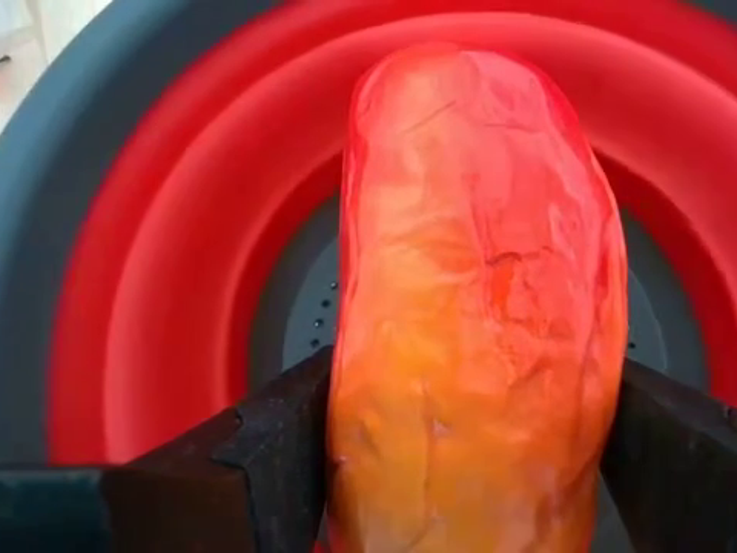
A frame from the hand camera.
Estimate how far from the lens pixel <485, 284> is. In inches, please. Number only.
3.2

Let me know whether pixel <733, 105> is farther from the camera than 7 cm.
Yep.

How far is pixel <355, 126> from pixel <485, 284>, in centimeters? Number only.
4.0

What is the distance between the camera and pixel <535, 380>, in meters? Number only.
0.078

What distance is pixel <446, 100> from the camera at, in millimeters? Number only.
87

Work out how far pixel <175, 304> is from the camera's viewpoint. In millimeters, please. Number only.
122

